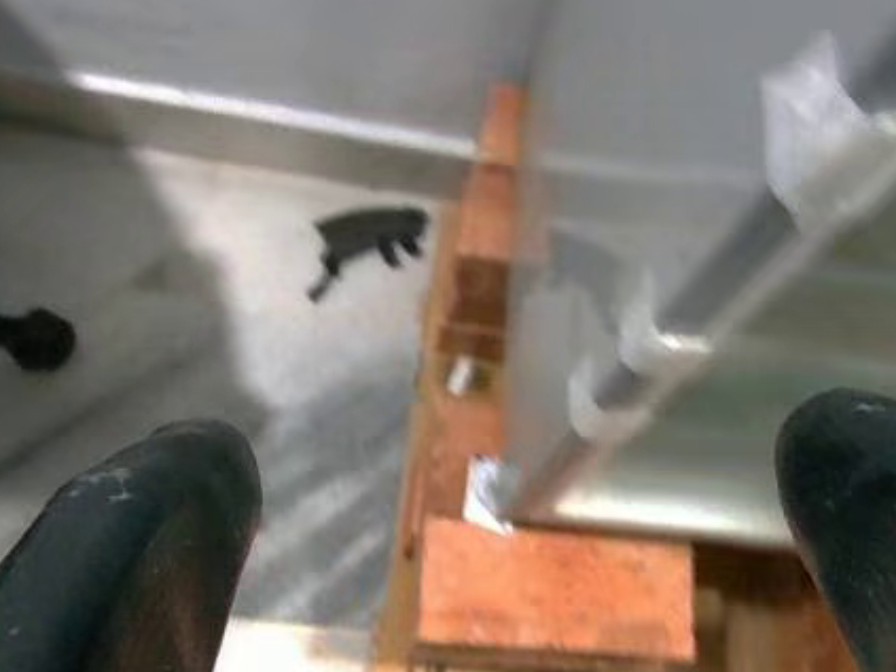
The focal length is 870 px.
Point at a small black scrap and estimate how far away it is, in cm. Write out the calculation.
Location: (361, 232)
Opposite edges: (320, 260), (425, 214)
Apparent size = √((425 - 320)² + (260 - 214)²) = 115 px
Real size ≈ 12.2 cm
Distance = focal length · real size / apparent size = 870 · 12.2 / 115 = 92.3 cm
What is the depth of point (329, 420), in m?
0.836
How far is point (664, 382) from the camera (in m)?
0.354
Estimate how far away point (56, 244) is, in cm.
85.6
